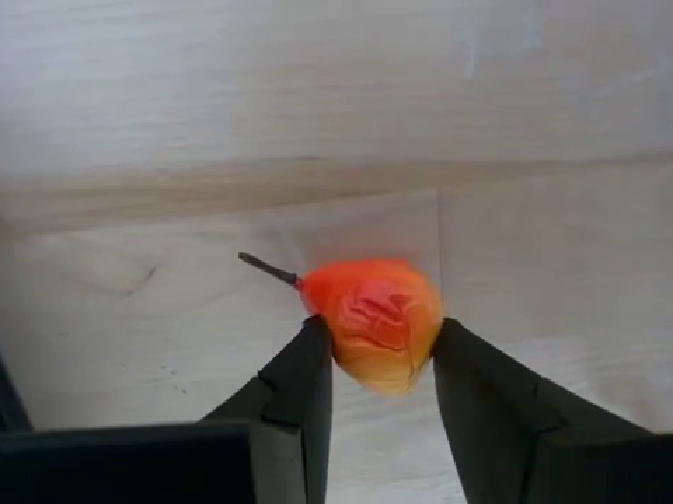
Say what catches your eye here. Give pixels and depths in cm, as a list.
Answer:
- small orange-red fruit [372, 324]: 10.0 cm

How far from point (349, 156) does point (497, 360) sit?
5.6 centimetres

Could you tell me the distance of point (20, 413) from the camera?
12.9 cm

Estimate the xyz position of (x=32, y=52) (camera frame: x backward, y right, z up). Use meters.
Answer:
(-0.099, -0.066, 0.043)

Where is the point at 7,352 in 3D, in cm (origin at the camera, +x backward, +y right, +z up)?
(-12.5, -9.0, -2.8)

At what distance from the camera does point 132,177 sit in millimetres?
108

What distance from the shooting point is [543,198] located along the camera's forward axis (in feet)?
0.370

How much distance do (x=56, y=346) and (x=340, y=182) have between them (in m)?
0.090

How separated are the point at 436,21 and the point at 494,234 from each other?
5.2 cm

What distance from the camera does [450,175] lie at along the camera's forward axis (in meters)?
0.110

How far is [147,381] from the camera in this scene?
129 millimetres

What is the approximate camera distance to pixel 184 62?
0.328 ft

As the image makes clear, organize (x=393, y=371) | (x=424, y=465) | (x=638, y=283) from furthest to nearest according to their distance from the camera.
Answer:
(x=424, y=465) → (x=638, y=283) → (x=393, y=371)

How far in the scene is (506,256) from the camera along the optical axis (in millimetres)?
118

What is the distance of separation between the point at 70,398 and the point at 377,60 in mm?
124

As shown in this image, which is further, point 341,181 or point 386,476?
point 386,476

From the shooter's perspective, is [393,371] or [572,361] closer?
[393,371]

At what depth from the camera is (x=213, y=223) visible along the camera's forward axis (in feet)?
0.371
